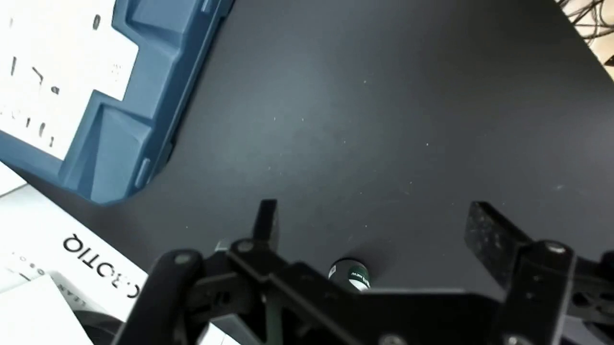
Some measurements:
Q: What is the distance between the camera and the point at (465, 125), in mm?
A: ~466 mm
Q: Which is closer: the point at (106, 227), the point at (524, 184)?
A: the point at (524, 184)
Q: Range to the point at (554, 105), in mm?
A: ~447 mm
Q: Guess how far the point at (170, 263) is from the lens. (Unit: mm)
A: ~103 mm
Q: Is the point at (199, 194) less than 400 mm out from the lens?
A: no
